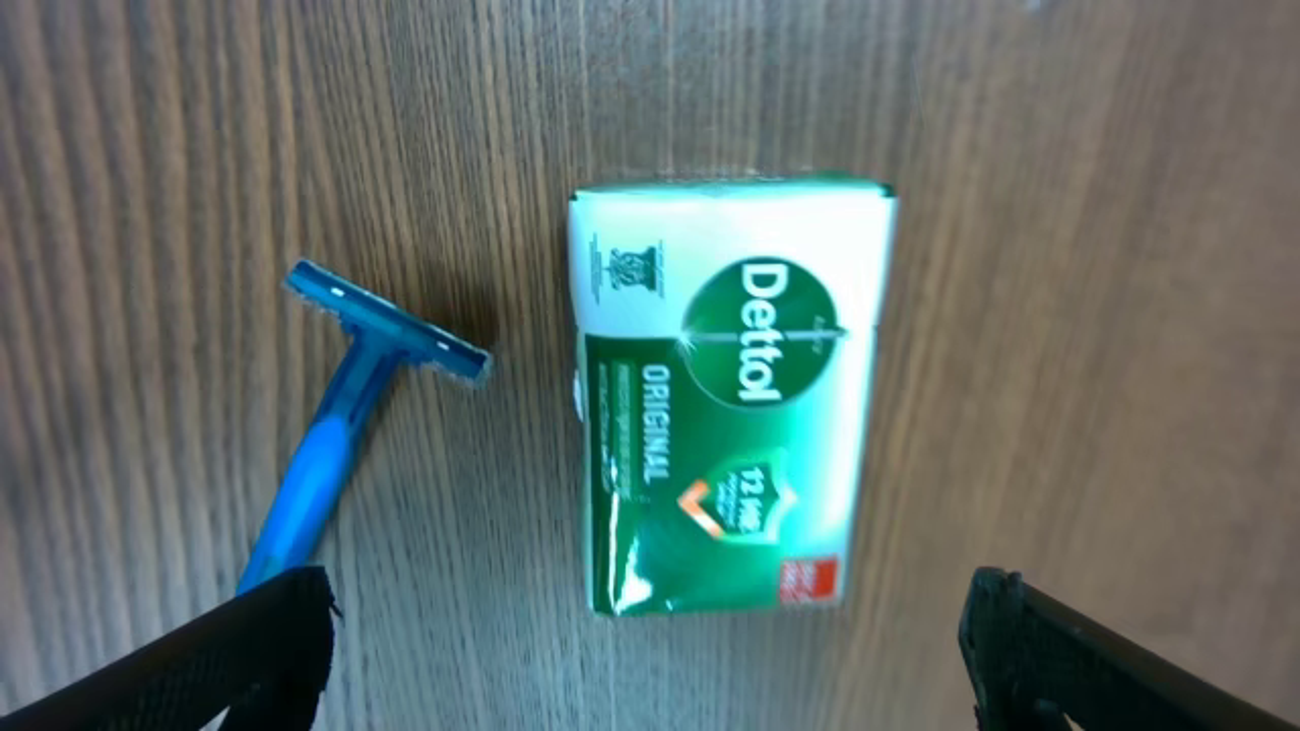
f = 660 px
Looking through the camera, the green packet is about 11.4 cm away.
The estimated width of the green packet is 5.5 cm.
